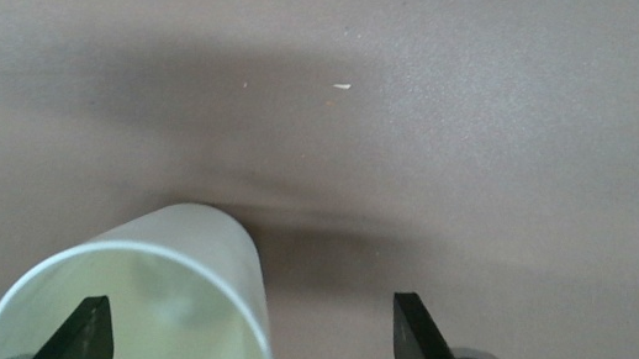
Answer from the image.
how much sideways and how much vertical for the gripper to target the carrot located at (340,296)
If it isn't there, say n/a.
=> n/a
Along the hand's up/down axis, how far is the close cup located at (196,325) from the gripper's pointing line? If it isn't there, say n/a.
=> Down by 26 mm.
